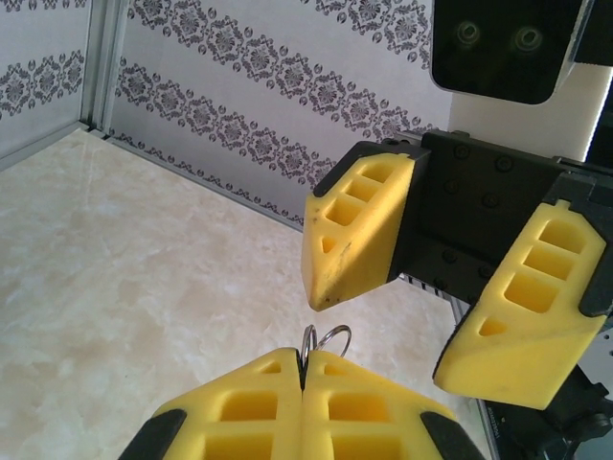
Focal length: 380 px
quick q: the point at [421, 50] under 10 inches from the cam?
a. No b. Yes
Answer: a
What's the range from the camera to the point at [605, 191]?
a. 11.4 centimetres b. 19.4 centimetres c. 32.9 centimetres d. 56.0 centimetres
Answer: a
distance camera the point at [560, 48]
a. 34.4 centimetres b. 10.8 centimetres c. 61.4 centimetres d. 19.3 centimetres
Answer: b
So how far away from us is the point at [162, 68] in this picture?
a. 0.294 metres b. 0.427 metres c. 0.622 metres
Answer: c
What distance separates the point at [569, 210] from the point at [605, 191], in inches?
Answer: 0.5 inches.
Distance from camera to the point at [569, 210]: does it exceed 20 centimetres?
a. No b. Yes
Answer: a
